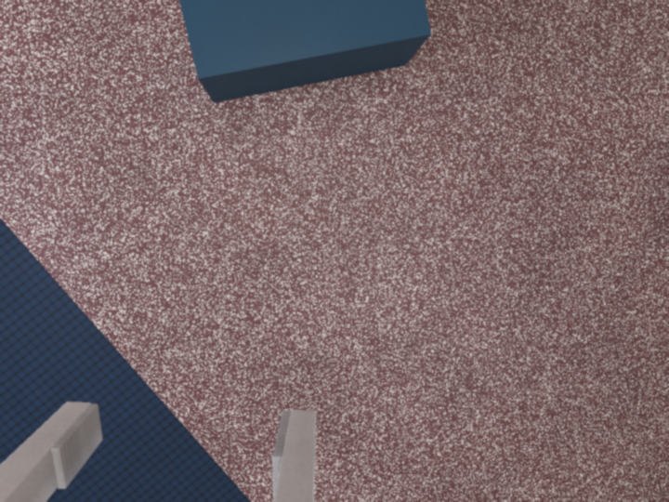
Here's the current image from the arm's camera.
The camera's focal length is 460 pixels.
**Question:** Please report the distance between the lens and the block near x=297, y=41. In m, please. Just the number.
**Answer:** 0.276

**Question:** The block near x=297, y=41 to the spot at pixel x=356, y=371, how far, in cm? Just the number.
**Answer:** 23.6

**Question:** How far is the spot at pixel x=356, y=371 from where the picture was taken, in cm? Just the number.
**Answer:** 35.8

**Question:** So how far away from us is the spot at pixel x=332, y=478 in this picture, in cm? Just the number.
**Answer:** 36.3

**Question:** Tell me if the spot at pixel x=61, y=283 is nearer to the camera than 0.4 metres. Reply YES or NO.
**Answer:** YES

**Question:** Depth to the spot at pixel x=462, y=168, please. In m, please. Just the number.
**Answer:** 0.355

